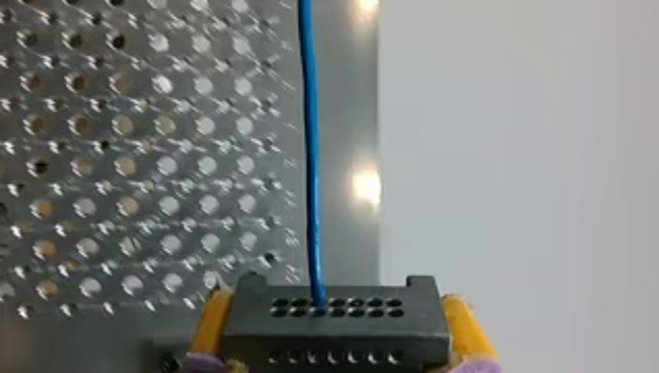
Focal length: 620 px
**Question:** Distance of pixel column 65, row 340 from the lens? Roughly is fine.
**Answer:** Approximately 311 mm

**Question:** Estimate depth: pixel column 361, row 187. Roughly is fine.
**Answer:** Approximately 341 mm

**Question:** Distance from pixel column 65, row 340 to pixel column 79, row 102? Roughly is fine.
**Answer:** Approximately 119 mm

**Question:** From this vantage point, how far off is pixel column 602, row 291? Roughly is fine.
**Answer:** Approximately 379 mm

